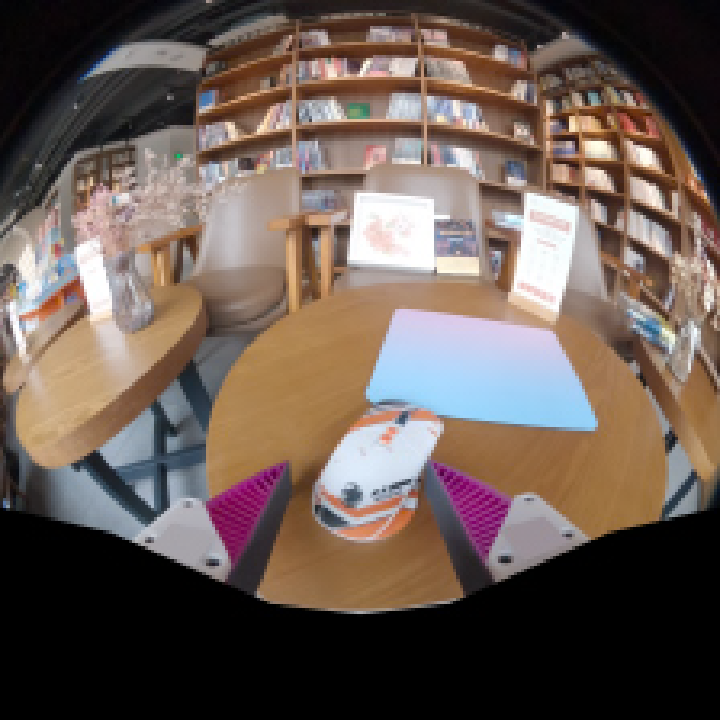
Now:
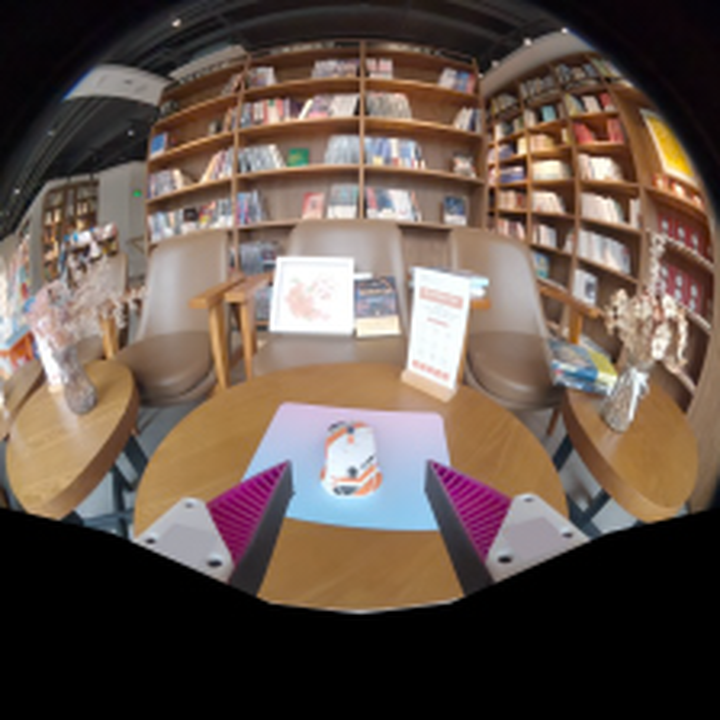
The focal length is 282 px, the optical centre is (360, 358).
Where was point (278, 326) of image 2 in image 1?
[356, 257]
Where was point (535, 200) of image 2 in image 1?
[587, 176]
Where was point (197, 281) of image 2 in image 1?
[265, 215]
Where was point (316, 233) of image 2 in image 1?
[393, 173]
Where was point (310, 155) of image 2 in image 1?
[370, 111]
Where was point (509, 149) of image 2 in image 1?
[560, 125]
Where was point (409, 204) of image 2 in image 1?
[473, 162]
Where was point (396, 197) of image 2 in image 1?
[461, 155]
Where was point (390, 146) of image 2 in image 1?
[452, 106]
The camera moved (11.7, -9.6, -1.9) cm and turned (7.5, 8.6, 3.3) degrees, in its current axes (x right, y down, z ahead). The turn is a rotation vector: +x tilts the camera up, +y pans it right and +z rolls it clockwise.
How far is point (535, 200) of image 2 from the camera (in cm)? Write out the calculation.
Same point in image 1: (587, 176)
Lens distortion: too large to triangulate
Depth by eye ~ 216.3 cm
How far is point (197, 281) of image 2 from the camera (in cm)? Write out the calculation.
Same point in image 1: (265, 215)
Lens distortion: too large to triangulate
Depth by eye ~ 97.4 cm
